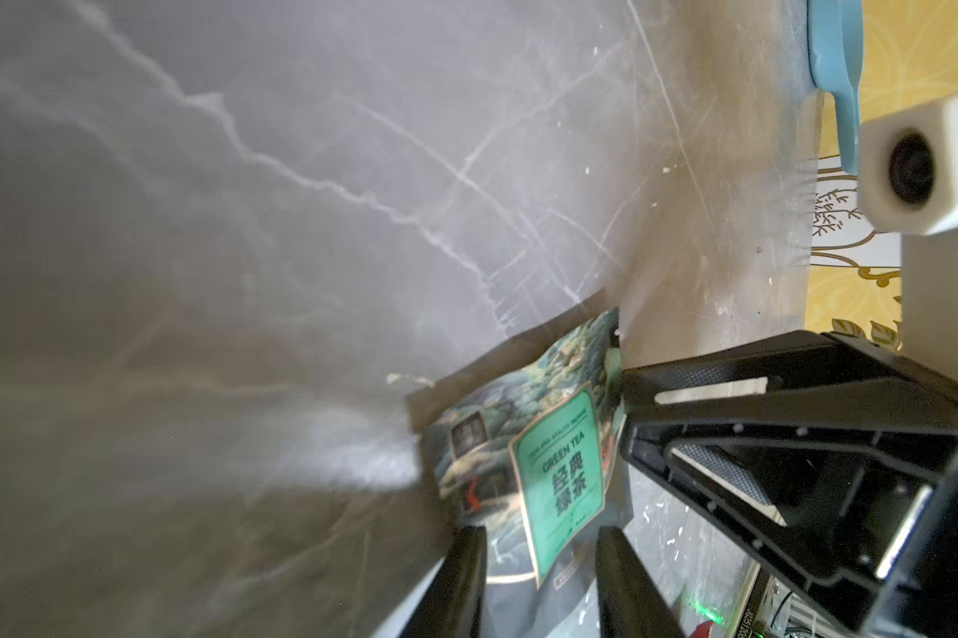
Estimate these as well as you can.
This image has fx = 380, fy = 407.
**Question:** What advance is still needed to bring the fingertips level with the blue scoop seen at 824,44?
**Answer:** Approx. 335 millimeters.

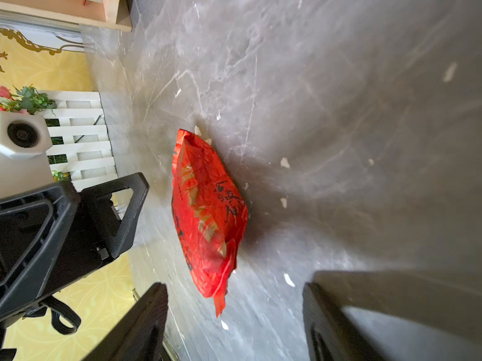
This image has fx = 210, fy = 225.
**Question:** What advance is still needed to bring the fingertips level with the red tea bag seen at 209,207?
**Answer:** Approx. 30 millimeters.

